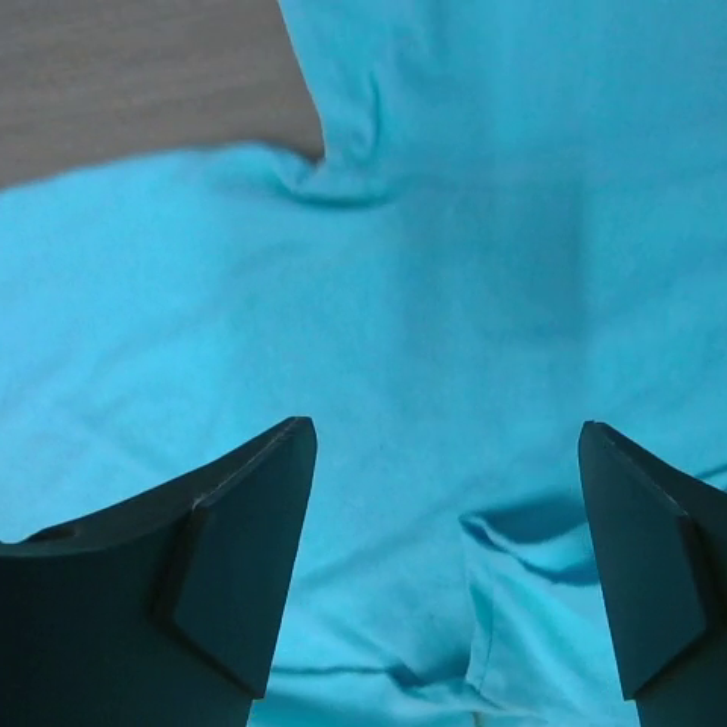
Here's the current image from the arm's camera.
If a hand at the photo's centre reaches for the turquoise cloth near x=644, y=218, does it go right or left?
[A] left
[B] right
B
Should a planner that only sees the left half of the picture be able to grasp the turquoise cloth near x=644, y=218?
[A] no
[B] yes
A
